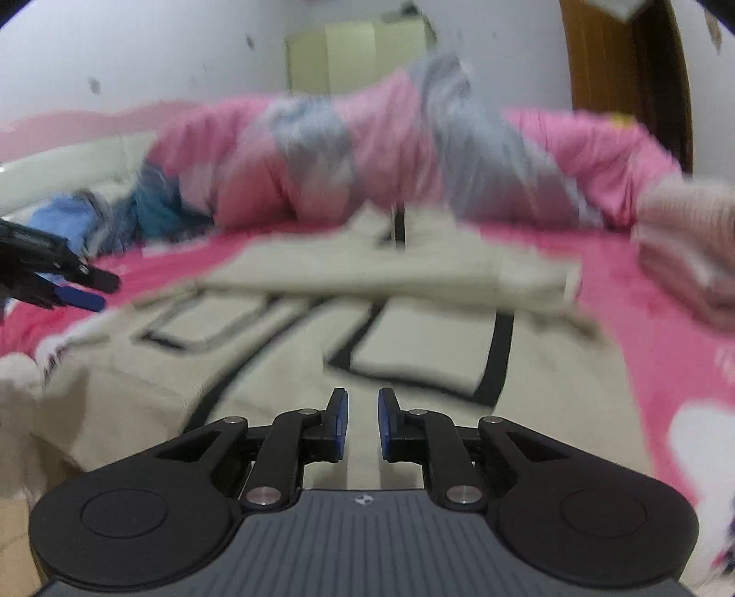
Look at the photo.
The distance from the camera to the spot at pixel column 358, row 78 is 1873mm.
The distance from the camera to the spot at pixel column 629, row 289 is 335mm.
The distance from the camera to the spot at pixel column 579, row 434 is 141mm.
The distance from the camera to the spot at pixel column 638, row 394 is 166mm.
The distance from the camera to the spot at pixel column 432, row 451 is 73mm.
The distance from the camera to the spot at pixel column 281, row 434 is 80mm.
